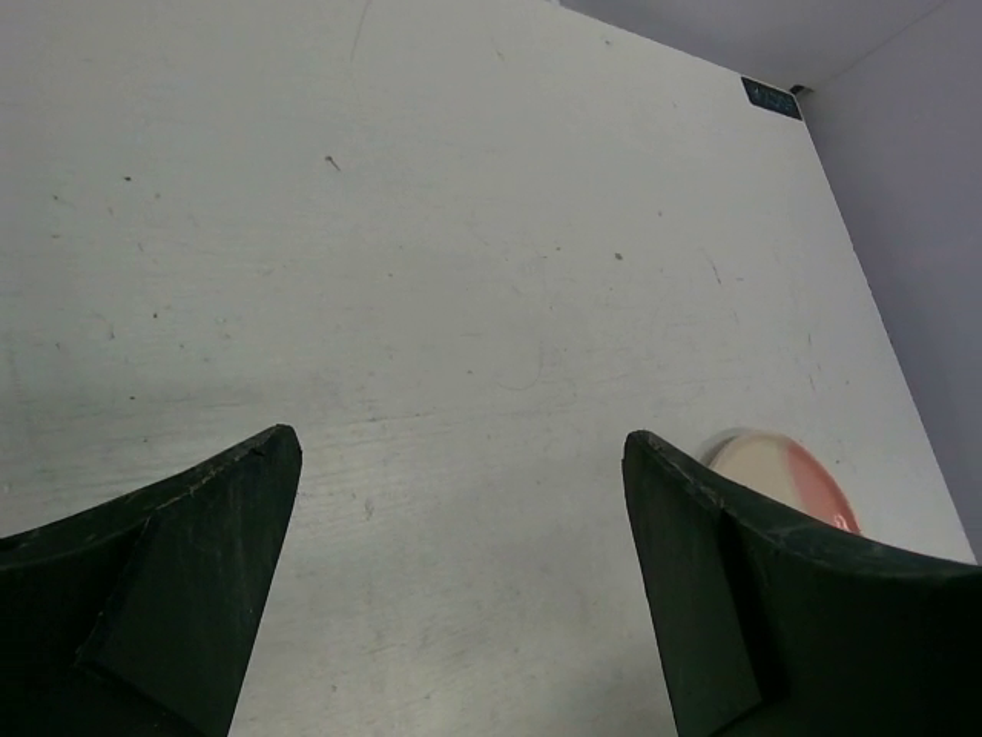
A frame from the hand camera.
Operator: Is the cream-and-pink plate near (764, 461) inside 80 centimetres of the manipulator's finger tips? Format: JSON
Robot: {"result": true}
